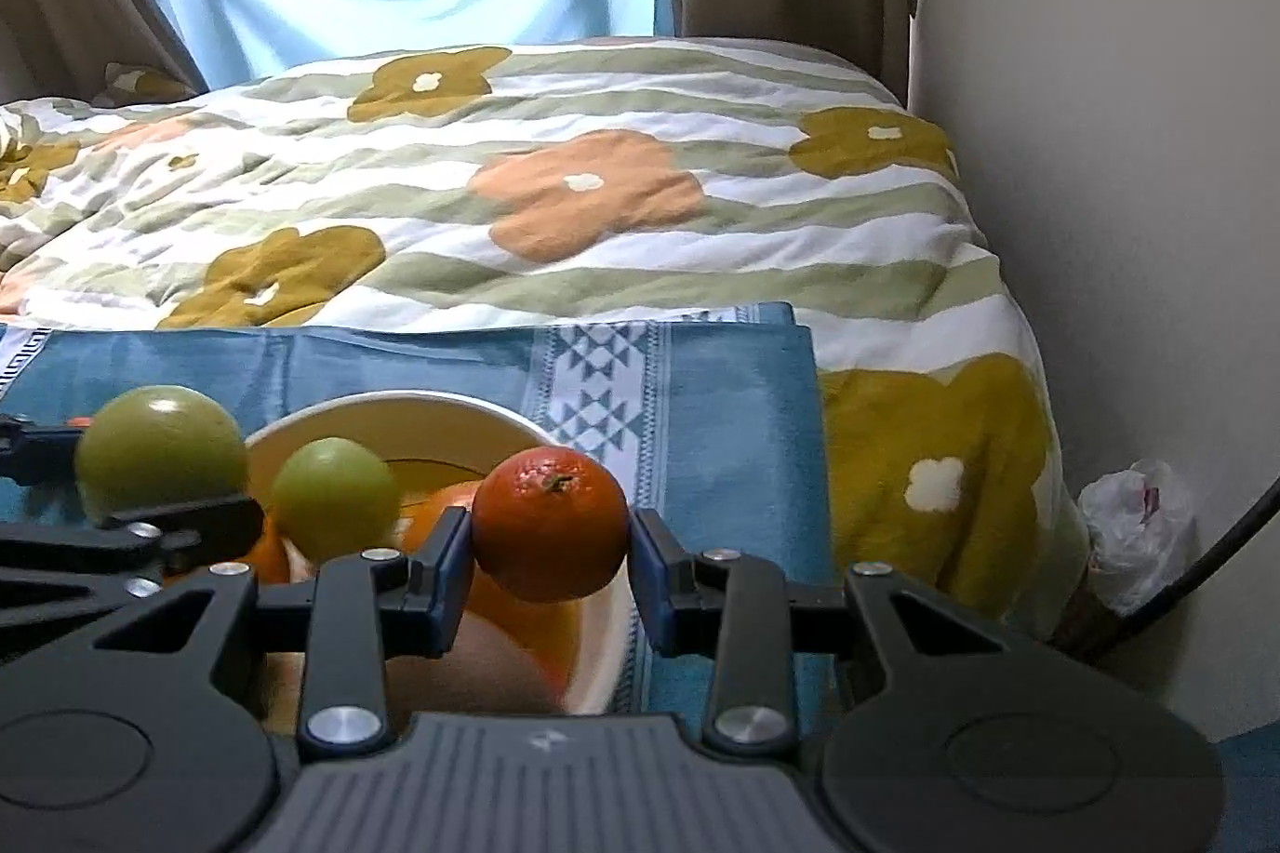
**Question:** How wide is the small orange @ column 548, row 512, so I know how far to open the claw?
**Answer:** About 3.0 centimeters, judging by the image.

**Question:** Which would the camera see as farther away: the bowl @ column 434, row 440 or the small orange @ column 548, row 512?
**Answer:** Probably the bowl.

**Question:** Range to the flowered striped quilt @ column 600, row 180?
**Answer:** It's roughly 84.1 centimeters from the lens.

